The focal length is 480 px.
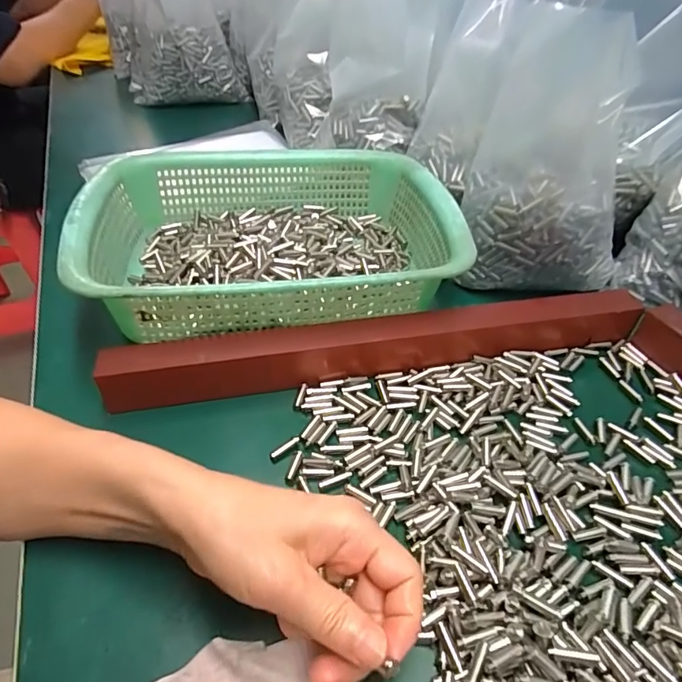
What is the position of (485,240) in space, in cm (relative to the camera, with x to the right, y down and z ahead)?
(12.1, -8.4, 40.6)

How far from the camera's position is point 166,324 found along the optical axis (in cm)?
34.3

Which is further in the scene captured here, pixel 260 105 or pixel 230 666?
pixel 260 105

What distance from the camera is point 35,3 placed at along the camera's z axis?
3.496ft

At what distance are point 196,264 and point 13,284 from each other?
1515 mm

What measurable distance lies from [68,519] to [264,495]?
10.7cm

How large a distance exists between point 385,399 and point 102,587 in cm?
19.9

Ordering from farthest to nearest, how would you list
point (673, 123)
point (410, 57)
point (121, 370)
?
point (410, 57), point (673, 123), point (121, 370)

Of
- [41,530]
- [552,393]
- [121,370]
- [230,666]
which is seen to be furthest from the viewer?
[552,393]

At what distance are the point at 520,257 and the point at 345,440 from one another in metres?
0.22

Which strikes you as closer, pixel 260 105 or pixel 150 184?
pixel 150 184

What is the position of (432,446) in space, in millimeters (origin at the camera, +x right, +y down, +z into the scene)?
(58, 67, 309)

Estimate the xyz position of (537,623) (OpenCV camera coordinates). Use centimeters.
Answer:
(9.2, 13.2, 22.6)

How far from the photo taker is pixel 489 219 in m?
0.40

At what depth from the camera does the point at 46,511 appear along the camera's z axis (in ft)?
0.79

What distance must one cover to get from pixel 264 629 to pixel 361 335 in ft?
0.60

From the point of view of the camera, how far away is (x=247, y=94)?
0.80m

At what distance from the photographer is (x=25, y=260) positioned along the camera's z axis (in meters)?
1.20

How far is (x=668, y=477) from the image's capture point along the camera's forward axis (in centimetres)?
30.1

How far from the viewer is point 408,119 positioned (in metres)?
0.52

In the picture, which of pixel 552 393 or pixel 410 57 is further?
pixel 410 57

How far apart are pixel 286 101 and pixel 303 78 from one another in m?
0.04

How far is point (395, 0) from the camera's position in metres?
0.53
